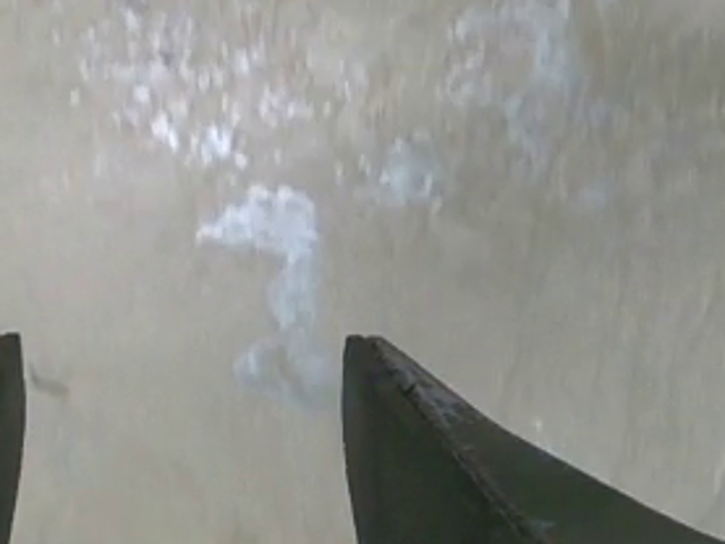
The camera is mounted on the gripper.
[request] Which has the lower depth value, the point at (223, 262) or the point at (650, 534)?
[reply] The point at (650, 534) is closer to the camera.
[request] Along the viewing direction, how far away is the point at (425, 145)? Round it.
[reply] Roughly 0.26 m from the viewpoint.
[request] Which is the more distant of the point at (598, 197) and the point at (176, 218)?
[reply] The point at (176, 218) is further.
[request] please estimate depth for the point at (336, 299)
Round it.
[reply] It's roughly 0.28 m from the lens.
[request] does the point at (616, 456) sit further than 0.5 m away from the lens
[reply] no
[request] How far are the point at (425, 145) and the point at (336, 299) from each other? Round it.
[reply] Around 0.04 m, point to point.
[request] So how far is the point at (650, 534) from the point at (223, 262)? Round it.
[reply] Approximately 0.21 m.
